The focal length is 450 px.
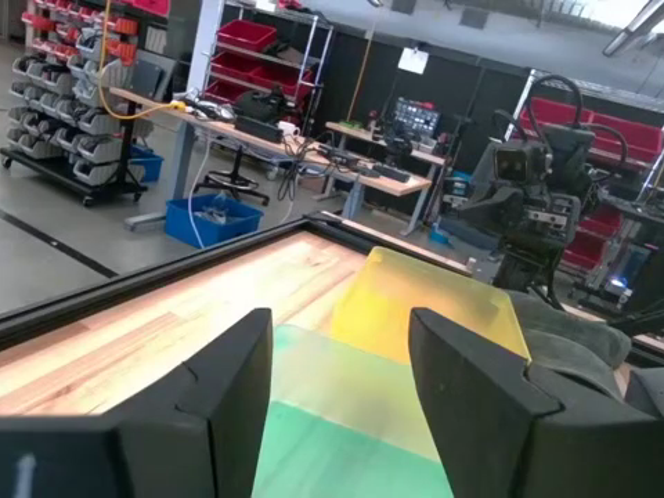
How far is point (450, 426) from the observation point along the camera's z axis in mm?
85

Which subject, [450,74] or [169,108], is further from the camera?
[450,74]

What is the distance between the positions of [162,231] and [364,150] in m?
2.595

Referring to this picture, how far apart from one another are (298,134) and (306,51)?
283.5 cm

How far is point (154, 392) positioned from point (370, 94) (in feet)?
17.787

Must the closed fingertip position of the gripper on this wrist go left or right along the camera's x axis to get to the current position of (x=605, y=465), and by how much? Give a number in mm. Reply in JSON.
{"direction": "right", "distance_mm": 26}

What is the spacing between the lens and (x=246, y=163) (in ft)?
15.351

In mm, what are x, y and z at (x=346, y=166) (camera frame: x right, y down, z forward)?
(67, -412, 2259)

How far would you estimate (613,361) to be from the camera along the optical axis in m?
0.604

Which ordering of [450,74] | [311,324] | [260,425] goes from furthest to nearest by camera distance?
[450,74] > [311,324] > [260,425]

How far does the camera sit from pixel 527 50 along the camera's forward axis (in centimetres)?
477.3

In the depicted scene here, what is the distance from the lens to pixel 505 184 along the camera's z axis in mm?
582

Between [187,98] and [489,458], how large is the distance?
2.837 meters

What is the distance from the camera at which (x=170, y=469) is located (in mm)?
44

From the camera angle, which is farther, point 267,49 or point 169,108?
point 267,49

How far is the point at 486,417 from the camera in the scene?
73 millimetres

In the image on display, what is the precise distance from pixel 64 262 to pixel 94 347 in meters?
2.151

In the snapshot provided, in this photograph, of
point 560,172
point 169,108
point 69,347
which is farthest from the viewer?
point 169,108

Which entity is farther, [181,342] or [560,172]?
[560,172]

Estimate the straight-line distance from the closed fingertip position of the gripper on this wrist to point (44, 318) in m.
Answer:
0.355

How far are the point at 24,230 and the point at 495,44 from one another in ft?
15.461

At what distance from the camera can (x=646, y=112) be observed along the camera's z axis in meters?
4.479

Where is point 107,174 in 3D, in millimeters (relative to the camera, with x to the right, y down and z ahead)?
(-1562, -515, 3003)

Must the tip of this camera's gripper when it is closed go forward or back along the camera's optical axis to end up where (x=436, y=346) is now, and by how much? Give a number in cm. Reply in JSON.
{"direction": "back", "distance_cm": 2.0}

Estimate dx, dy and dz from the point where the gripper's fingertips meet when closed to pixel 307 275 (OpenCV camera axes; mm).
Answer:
(-39, 19, 537)

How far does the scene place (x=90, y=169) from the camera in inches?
114.59

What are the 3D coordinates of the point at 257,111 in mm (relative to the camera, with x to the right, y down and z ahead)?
(-462, -850, 2745)
